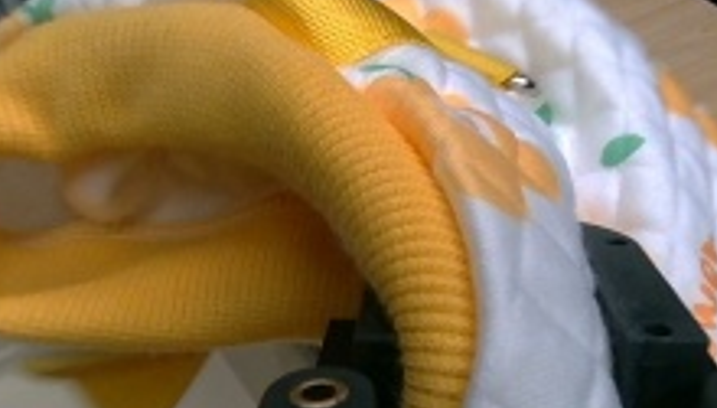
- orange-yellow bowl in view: no
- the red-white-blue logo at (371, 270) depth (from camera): not visible
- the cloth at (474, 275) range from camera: 7.5 centimeters
